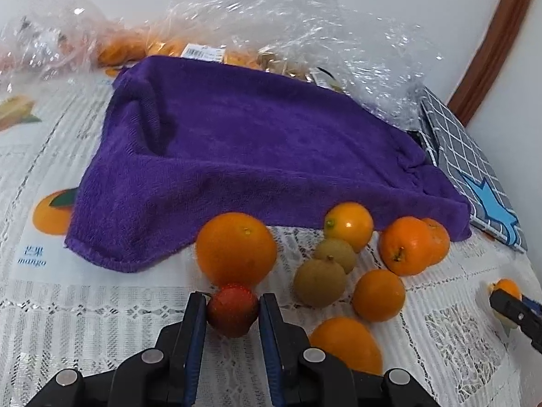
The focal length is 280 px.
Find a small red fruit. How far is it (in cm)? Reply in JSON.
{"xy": [232, 309], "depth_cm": 11.0}
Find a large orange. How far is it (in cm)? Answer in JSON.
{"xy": [236, 249], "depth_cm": 13.1}
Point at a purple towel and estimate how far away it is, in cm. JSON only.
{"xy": [258, 144], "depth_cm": 24.1}
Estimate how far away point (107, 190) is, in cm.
13.9
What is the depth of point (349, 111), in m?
0.34
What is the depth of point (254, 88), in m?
0.31
